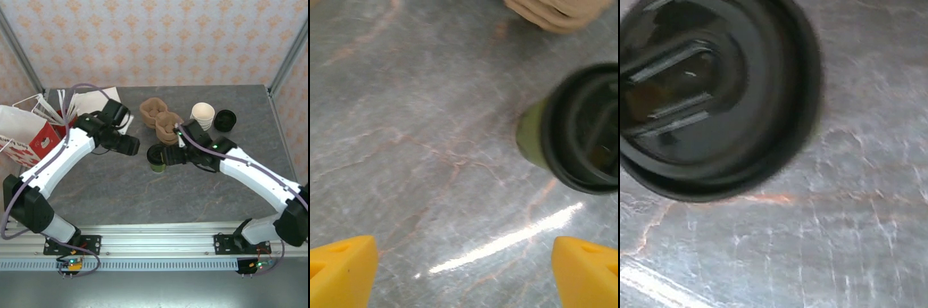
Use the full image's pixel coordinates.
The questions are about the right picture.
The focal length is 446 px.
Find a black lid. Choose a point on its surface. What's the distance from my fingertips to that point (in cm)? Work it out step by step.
Where the fingertips would meet: at (771, 266), depth ≈ 9.3 cm
Black lid: at (706, 82), depth ≈ 15.3 cm
Ahead = object depth - fingertip depth = 15.3 - 9.3 = 6.0 cm
Right of the fingertips ≈ -2.2 cm
Down from the fingertips ≈ -4.1 cm
Total distance = sqrt(ahead^2 + right^2 + down^2) = sqrt(6.0^2 + (-2.2)^2 + (-4.1)^2) = 7.6 cm
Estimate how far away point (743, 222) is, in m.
0.266
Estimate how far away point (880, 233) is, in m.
0.247
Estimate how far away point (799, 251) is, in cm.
25.6
